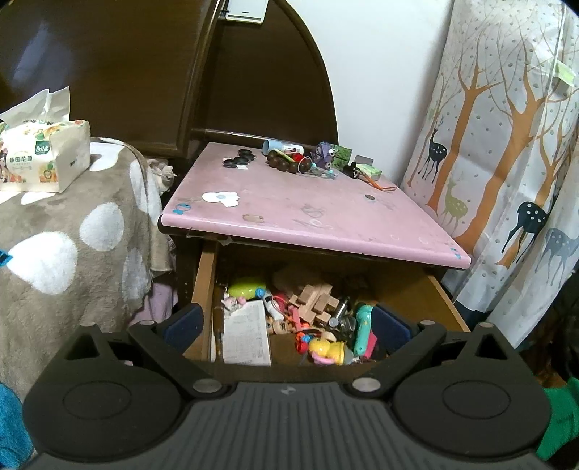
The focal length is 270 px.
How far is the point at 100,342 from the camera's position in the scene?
2.73 inches

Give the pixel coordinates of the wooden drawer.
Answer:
(203, 285)

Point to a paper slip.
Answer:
(246, 335)

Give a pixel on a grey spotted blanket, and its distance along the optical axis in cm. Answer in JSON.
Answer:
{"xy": [72, 231], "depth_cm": 20.4}

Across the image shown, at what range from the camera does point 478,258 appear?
1.271ft

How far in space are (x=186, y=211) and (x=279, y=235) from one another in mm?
112

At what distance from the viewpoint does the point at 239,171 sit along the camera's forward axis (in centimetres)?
44.4

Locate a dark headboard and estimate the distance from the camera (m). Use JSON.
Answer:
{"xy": [253, 72], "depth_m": 0.505}

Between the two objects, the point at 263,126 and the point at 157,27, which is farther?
the point at 263,126

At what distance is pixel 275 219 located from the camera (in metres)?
0.329

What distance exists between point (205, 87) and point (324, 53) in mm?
281

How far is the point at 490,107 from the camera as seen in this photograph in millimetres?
332

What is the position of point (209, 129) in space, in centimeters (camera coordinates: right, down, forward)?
(-17.8, -25.4, 56.7)

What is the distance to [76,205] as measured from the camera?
0.737 ft

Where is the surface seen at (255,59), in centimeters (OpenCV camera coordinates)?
(-6.9, -39.1, 48.9)

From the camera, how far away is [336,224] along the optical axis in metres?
0.357

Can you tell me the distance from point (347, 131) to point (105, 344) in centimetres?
67.6

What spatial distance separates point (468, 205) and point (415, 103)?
355 mm

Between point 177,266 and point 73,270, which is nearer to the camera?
point 73,270

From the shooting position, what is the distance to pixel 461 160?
0.416m

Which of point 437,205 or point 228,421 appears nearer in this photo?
point 228,421

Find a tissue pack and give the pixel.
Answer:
(43, 155)

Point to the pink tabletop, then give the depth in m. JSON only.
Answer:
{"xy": [300, 213], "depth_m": 0.359}
